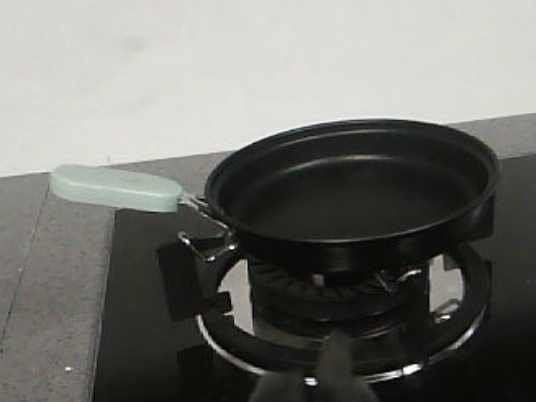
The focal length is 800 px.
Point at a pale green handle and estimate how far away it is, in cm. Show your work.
Position in the image: (113, 187)
Opposite edges: (49, 179), (179, 197)
Span in the image = sqrt((179 - 49)^2 + (197 - 179)^2) = 131 px
Real span ≈ 6.3 cm
Depth = focal length * real span / span in the image = 800 * 6.3 / 131 = 38.5 cm
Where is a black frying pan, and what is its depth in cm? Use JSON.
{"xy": [376, 194], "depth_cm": 49.1}
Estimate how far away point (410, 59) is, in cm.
71.8
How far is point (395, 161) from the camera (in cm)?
51.4
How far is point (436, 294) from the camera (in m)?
0.477
